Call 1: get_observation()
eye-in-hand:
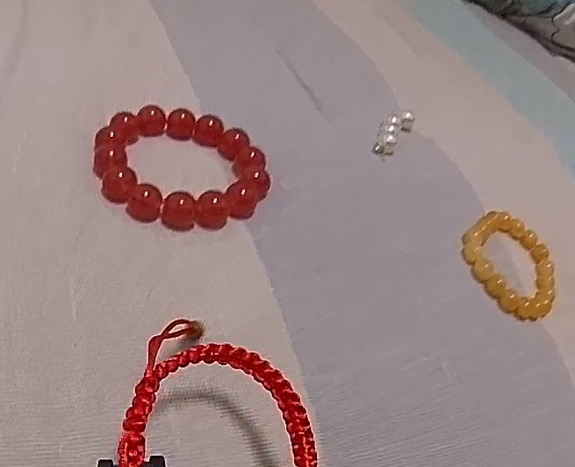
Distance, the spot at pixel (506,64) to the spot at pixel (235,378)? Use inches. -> 20.1 inches
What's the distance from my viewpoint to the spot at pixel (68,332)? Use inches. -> 6.8 inches
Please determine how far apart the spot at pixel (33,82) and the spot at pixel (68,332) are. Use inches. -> 6.3 inches
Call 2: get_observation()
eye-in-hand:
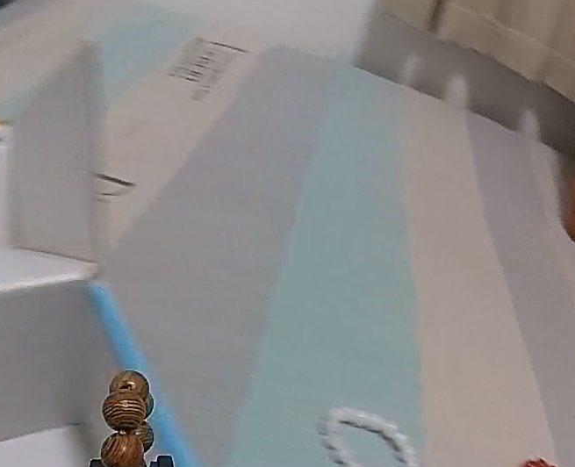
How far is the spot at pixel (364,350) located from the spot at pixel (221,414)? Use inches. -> 6.2 inches
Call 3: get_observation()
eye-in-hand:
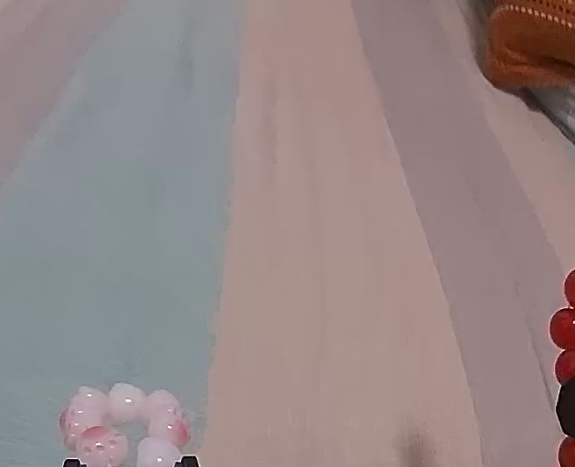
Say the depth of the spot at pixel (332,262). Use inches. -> 13.4 inches
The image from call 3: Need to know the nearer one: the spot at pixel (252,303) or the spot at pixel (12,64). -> the spot at pixel (252,303)
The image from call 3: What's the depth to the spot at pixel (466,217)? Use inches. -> 17.1 inches
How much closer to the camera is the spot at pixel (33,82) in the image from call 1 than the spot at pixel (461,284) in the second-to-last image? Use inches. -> 14.2 inches
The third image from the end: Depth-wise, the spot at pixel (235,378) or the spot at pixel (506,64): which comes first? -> the spot at pixel (235,378)
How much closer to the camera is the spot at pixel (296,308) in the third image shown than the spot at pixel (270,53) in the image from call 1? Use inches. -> 2.4 inches
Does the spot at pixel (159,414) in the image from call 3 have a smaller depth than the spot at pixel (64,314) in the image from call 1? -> yep
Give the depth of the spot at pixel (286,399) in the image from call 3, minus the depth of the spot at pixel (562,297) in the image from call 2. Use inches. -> -18.0 inches
